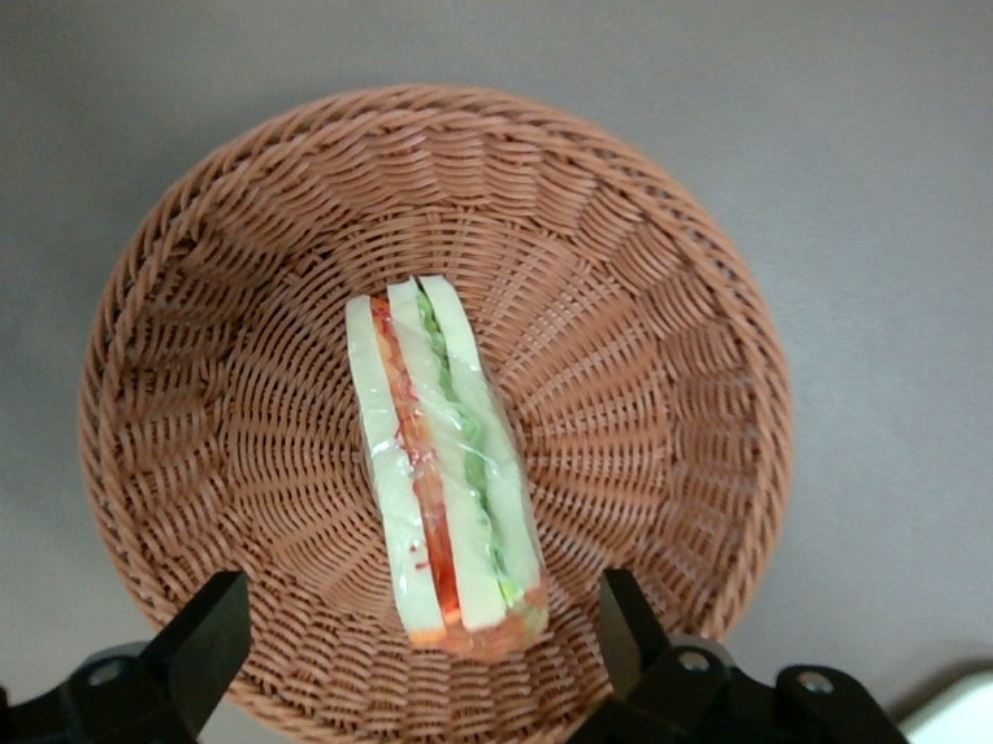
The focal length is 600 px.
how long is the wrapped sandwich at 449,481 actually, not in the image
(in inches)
6.0 inches
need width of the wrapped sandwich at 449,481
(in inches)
1.9 inches
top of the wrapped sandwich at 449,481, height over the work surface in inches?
4.8 inches
